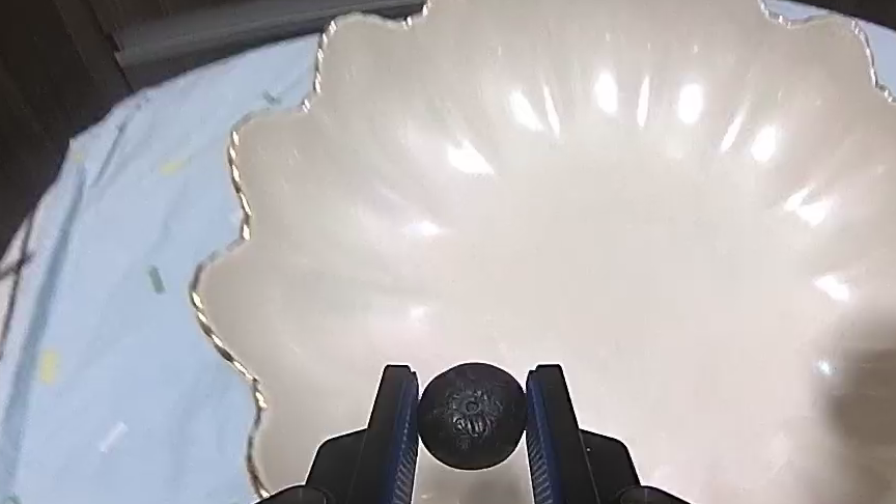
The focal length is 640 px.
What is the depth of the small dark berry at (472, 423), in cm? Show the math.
Physical size: about 2.1 cm
Edges: (472, 363), (472, 470)
Size in pixels = 470 - 363 = 107 px
Distance = focal length * physical size / size in pixels = 640 * 2.1 / 107 = 12.6 cm
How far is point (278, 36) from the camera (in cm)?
47.2
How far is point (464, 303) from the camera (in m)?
0.243
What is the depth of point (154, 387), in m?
0.222
